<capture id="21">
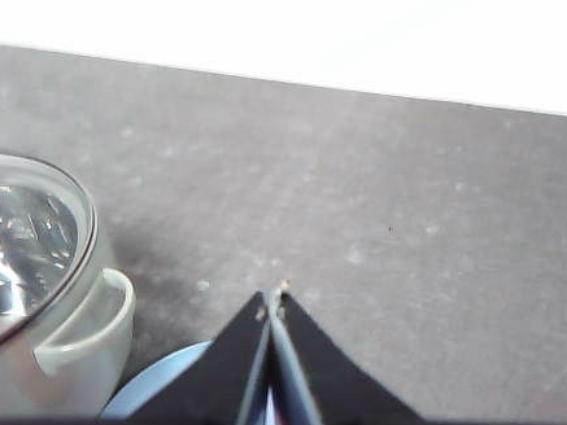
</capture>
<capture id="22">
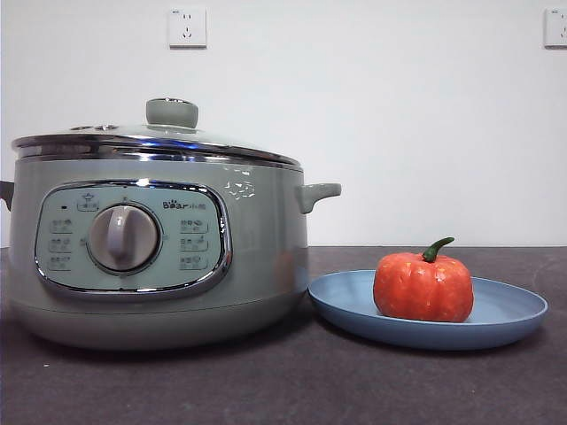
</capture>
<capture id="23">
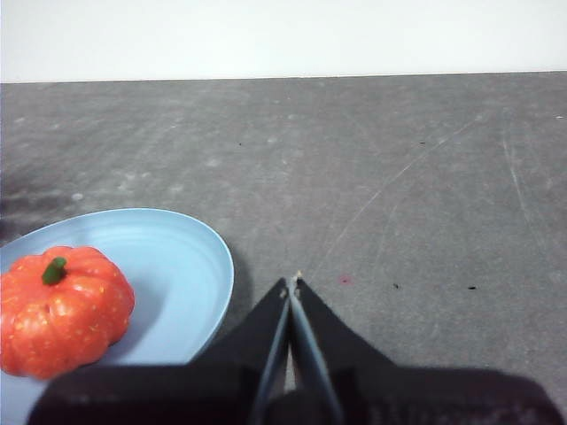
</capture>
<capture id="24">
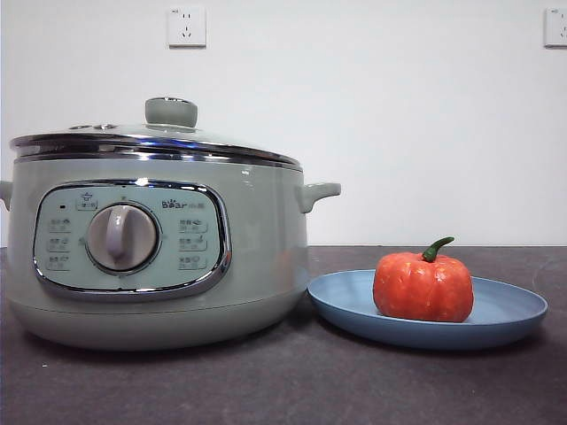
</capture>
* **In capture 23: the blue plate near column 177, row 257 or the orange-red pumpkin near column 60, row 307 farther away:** The blue plate
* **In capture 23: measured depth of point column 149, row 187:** 42.2 cm
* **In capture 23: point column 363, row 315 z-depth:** 26.9 cm
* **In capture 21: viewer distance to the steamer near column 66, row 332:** 34.5 cm
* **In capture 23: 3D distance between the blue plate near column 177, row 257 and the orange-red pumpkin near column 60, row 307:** 11.0 cm
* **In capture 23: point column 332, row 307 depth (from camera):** 27.6 cm
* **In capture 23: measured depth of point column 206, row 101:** 63.6 cm
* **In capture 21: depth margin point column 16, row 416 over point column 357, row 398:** 25.3 cm
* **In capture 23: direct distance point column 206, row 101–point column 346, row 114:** 22.9 cm
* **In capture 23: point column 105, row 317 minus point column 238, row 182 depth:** -19.0 cm
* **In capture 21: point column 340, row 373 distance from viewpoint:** 9.3 cm
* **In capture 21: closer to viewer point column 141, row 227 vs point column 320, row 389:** Point column 320, row 389
